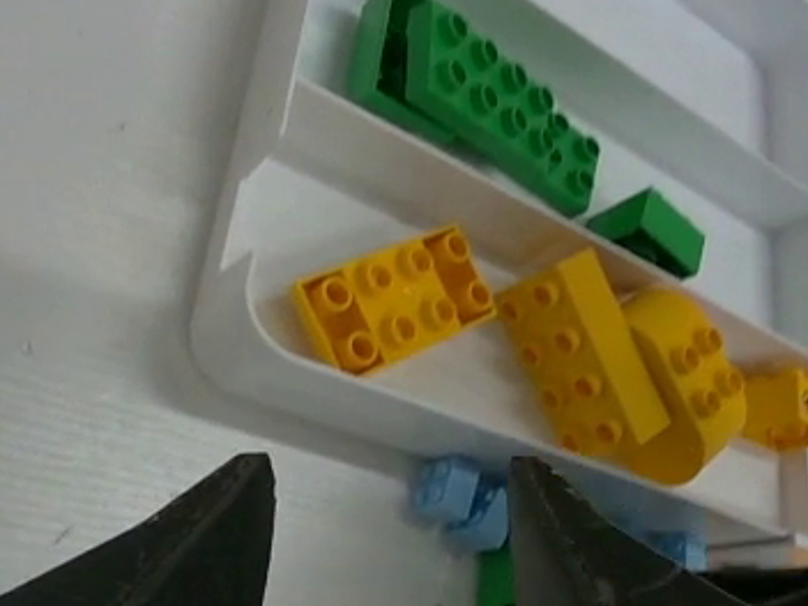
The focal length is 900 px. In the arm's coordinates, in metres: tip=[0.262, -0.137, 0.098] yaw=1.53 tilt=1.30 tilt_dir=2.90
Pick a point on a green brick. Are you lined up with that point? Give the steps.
Green brick: at (645, 224)
Going straight down, the gripper lands at: (186, 552)
Error right in the picture ≈ 0.140 m
Error up in the picture ≈ 0.121 m
Picture right, in the arm's axes = (cos(yaw), sin(yaw)) = (cos(1.53), sin(1.53)) = (0.041, 0.999)
Picture up, in the arm's axes = (-sin(yaw), cos(yaw)) = (-0.999, 0.041)
Move = error right * picture right + error up * picture up = 0.140 * (0.041, 0.999) + 0.121 * (-0.999, 0.041) = (-0.115, 0.145) m
Target = tip + move = (0.262, -0.137) + (-0.115, 0.145) = (0.147, 0.008) m
Length of the move = sqrt((-0.115)^2 + 0.145^2) = 0.185 m
Lined up (within 0.02 m)? 0.185 >= 0.02, so no
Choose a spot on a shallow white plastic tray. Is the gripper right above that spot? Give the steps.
Shallow white plastic tray: at (700, 74)
Going straight down, the gripper lands at: (186, 552)
Error right in the picture ≈ 0.223 m
Error up in the picture ≈ 0.240 m
Picture right, in the arm's axes = (cos(yaw), sin(yaw)) = (cos(1.53), sin(1.53)) = (0.041, 0.999)
Picture up, in the arm's axes = (-sin(yaw), cos(yaw)) = (-0.999, 0.041)
Move = error right * picture right + error up * picture up = 0.223 * (0.041, 0.999) + 0.240 * (-0.999, 0.041) = (-0.231, 0.233) m
Target = tip + move = (0.262, -0.137) + (-0.231, 0.233) = (0.031, 0.096) m
Length of the move = sqrt((-0.231)^2 + 0.233^2) = 0.328 m
Lined up (within 0.02 m)? 0.328 >= 0.02, so no
